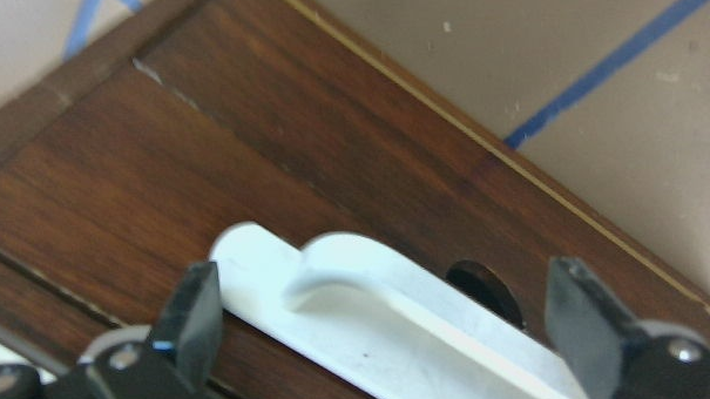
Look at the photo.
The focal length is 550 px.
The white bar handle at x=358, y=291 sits 1.3 centimetres from the gripper's fingertips.
